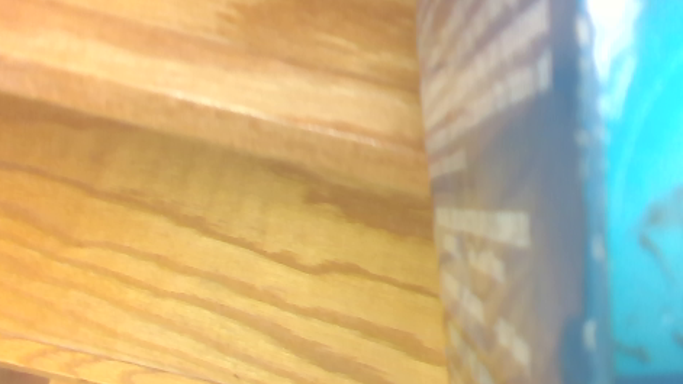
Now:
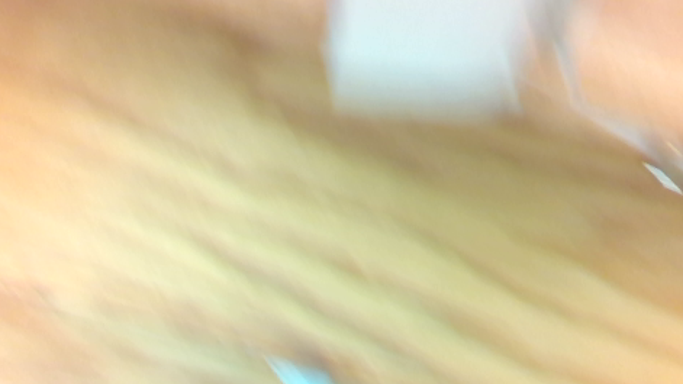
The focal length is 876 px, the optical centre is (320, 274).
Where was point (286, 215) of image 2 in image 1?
[355, 304]
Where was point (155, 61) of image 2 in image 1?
[225, 179]
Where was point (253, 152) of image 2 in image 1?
[319, 250]
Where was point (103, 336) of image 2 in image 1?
out of view
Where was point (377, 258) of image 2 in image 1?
[446, 335]
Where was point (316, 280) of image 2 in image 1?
[389, 362]
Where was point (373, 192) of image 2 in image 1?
[436, 273]
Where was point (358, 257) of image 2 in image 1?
[428, 336]
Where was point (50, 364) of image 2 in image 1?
out of view
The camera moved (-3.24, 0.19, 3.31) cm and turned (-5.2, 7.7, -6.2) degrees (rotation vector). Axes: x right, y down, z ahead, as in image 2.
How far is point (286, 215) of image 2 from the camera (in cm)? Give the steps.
Match in image 1: (355, 304)
Lens distortion: small
Without the rotation = (355, 304) rotated by (5.2, -7.7, 6.2) degrees = (238, 222)
Disparity in x = 238 − 286 = -48 px
Pixels from centre = 238 − 320 = -82 px
Depth = (focal length × move right − pixels from centre × move ahead) / disparity = (876 × (-3.24) − (-82) × 3.31) / (-48) = (-2838.24 − (-271.42)) / (-48) = -2566.82 / (-48) = 53.5 cm
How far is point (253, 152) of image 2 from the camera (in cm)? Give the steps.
Match in image 1: (319, 250)
Lens distortion: small
Without the rotation = (319, 250) rotated by (5.2, -7.7, 6.2) degrees = (207, 163)
Disparity in x = 207 − 253 = -46 px
Pixels from centre = 207 − 320 = -113 px
Depth = (focal length × move right − pixels from centre × move ahead) / disparity = (876 × (-3.24) − (-113) × 3.31) / (-46) = (-2838.24 − (-374.03)) / (-46) = -2464.21 / (-46) = 53.6 cm
